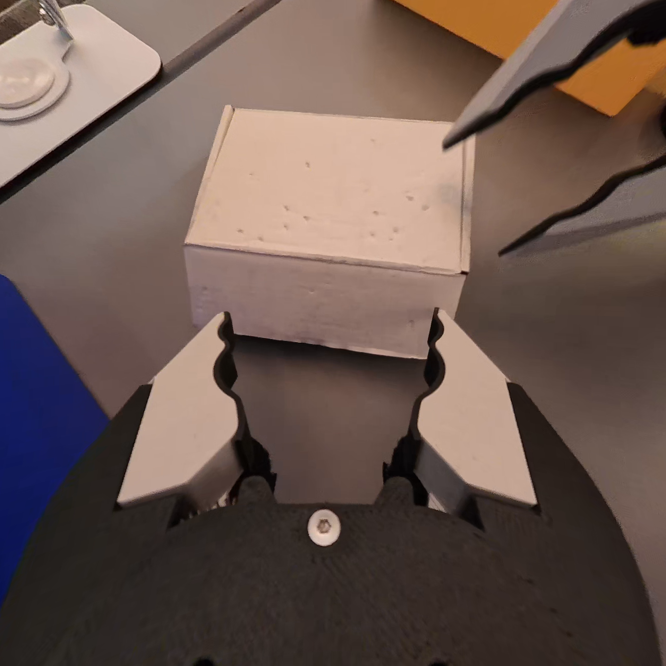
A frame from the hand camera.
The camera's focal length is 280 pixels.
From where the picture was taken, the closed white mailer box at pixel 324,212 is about 15.4 cm away.
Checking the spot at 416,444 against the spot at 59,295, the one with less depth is the spot at 416,444.
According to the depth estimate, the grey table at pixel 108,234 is 22.4 cm from the camera.
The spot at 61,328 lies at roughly 20.3 cm from the camera.
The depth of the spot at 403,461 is 16.6 cm.
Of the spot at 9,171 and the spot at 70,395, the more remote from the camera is the spot at 9,171.
